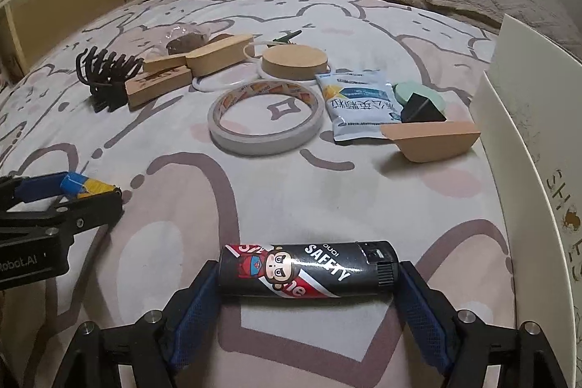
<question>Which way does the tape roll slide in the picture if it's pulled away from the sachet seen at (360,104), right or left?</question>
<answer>Left</answer>
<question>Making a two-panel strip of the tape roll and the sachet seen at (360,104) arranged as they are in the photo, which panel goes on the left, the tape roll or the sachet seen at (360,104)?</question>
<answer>The tape roll</answer>
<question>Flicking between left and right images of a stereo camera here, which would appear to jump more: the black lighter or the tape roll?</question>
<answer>The black lighter</answer>
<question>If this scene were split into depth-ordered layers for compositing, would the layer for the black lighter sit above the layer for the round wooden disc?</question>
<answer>Yes</answer>
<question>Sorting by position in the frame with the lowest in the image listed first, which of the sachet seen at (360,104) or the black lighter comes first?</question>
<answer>The black lighter</answer>
